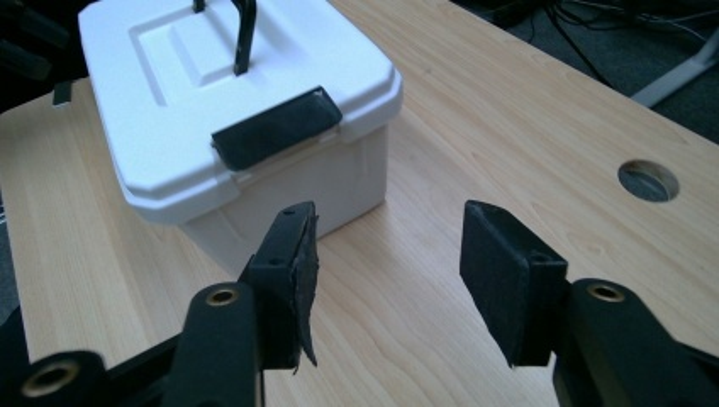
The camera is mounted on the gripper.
the upright black handle located at (246, 34) distance from viewpoint	9 inches
deeper of point (229, 309) and point (360, 317)	point (360, 317)
lens-to-point (385, 363) distance	11 inches
